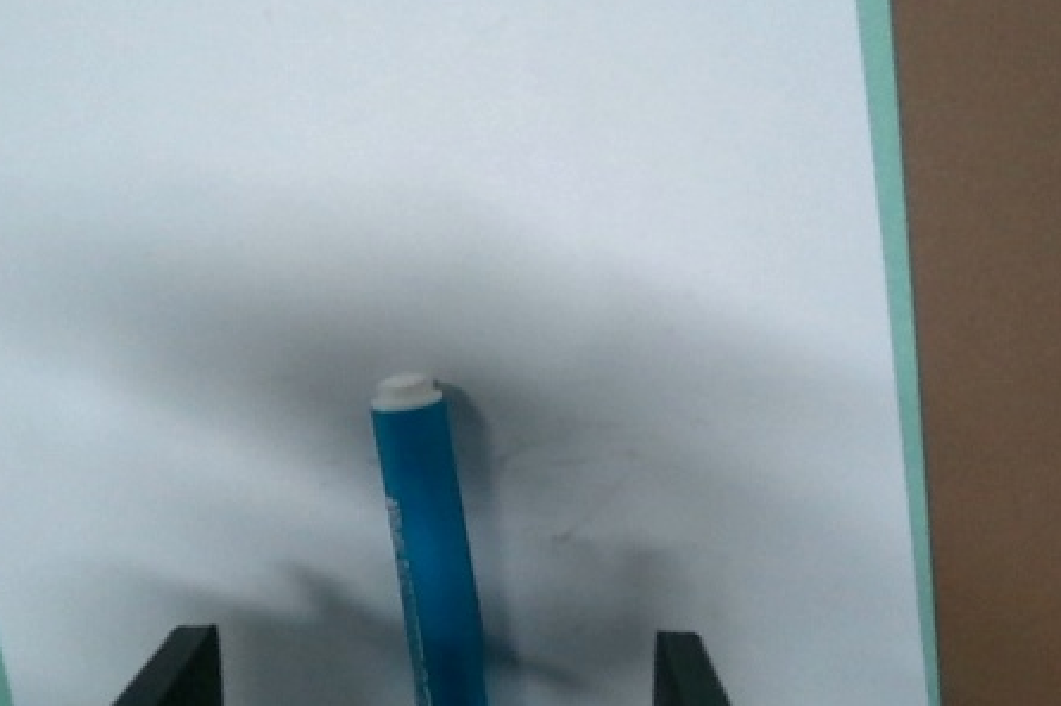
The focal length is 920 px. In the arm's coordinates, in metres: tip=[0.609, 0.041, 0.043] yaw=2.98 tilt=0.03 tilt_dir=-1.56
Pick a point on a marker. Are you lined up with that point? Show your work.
Marker: pixel (443, 628)
Spot straight below the gripper: (453, 602)
Offset right in the picture ~ -0.002 m
Offset up in the picture ~ -0.005 m
Picture right, in the arm's axes = (cos(yaw), sin(yaw)) = (cos(2.98), sin(2.98)) = (-0.987, 0.161)
Picture up, in the arm's axes = (-sin(yaw), cos(yaw)) = (-0.161, -0.987)
Move = offset right * picture right + offset up * picture up = -0.002 * (-0.987, 0.161) + (-0.005) * (-0.161, -0.987) = (0.003, 0.005) m
Goal = tip + move = (0.609, 0.041) + (0.003, 0.005) = (0.612, 0.046) m
Length of the move = sqrt(0.003**2 + 0.005**2) = 0.006 m
Lined up (within 0.02 m)? 0.006 < 0.02, so yes
